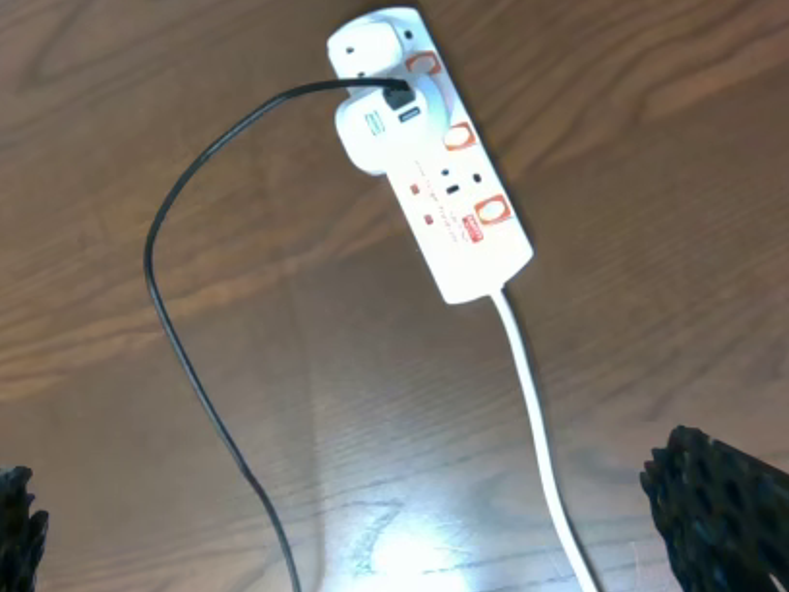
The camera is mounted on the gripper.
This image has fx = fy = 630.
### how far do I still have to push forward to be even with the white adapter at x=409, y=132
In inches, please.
The white adapter at x=409, y=132 is 12.5 in ahead.

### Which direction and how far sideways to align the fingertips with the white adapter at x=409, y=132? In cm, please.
About 5.3 cm right.

